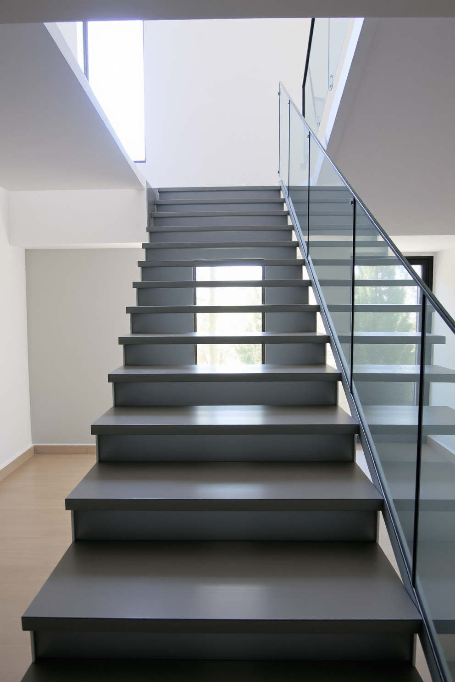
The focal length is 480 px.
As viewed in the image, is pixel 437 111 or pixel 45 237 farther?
pixel 45 237

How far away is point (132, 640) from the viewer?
1.51 meters

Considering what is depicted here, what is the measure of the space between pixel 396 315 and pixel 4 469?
186 inches

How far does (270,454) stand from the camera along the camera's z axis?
2199 mm

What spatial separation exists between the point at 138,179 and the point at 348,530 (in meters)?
3.49

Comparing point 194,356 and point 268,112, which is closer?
point 194,356

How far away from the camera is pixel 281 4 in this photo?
5.75 ft

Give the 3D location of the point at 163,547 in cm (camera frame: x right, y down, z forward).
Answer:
(-24, 78, 183)

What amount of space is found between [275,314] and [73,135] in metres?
1.89

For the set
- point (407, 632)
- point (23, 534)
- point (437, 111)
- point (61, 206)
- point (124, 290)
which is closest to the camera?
point (407, 632)

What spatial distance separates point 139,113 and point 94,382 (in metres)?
3.75

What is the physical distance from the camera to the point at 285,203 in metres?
4.39

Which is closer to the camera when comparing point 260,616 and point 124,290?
point 260,616

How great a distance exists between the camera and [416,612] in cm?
147

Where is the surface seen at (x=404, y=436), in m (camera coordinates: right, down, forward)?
(0.61, 0.33, 1.66)

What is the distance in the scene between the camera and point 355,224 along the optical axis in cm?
230

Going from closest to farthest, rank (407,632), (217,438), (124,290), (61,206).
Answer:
1. (407,632)
2. (217,438)
3. (61,206)
4. (124,290)

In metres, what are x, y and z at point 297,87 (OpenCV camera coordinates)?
(0.94, -3.39, 6.45)

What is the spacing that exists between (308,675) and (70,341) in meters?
5.10

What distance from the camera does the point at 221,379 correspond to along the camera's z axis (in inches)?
96.3

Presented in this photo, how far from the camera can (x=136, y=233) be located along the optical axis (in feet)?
15.3

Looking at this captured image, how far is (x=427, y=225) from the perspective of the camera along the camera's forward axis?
5223mm

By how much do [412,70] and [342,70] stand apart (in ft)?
1.72
